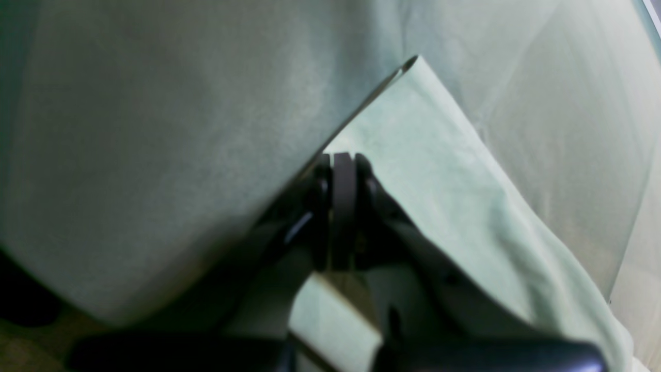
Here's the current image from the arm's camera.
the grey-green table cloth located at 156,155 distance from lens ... 0.14 metres
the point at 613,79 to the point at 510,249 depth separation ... 0.09 metres
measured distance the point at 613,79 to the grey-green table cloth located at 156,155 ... 0.44 metres
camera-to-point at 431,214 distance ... 0.19 metres
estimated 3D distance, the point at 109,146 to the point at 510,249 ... 0.27 metres
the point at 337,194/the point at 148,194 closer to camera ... the point at 337,194
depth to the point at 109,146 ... 0.14 metres
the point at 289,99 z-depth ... 0.17 metres
